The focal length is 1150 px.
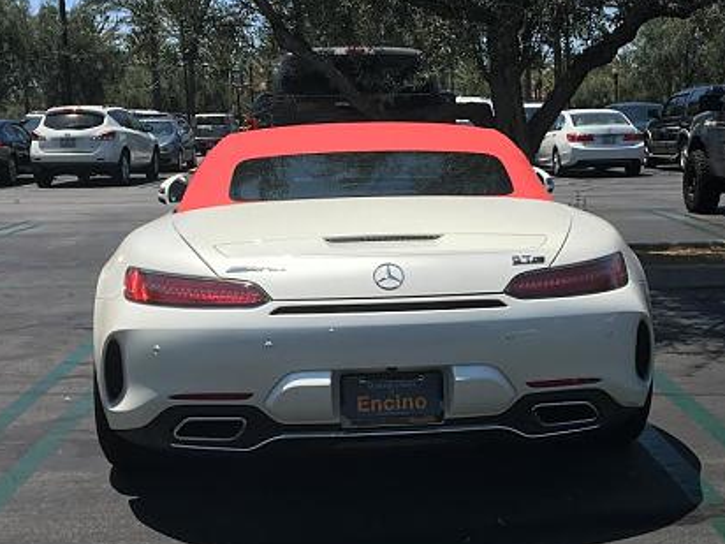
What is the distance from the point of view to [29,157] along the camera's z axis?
27.1 m

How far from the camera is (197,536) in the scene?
441cm

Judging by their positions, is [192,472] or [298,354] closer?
[298,354]

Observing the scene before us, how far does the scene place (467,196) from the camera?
17.3 ft

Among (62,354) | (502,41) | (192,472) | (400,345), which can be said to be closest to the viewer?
(400,345)

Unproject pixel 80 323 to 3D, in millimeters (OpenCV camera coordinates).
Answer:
(-2115, 382, 8747)

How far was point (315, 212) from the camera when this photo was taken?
4788mm

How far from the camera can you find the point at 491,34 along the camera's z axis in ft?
30.9

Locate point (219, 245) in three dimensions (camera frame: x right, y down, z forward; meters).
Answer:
(-0.54, -0.10, 4.37)

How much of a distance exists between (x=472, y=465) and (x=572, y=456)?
1.49ft

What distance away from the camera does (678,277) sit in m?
9.68

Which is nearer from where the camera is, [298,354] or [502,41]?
[298,354]

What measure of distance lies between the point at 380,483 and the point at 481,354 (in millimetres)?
1108

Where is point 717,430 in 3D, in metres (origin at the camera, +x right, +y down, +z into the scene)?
(1.74, 0.78, 5.59)

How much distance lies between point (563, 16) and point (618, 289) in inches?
198

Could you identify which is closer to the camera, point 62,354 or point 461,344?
point 461,344

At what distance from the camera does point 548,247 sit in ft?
14.2

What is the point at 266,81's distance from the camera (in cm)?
1396

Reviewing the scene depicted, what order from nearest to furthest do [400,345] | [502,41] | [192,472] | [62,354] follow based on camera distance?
[400,345] → [192,472] → [62,354] → [502,41]

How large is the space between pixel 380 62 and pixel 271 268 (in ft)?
22.7

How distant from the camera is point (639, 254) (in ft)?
35.7

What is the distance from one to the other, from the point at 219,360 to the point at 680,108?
75.8ft

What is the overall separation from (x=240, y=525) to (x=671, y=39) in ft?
169
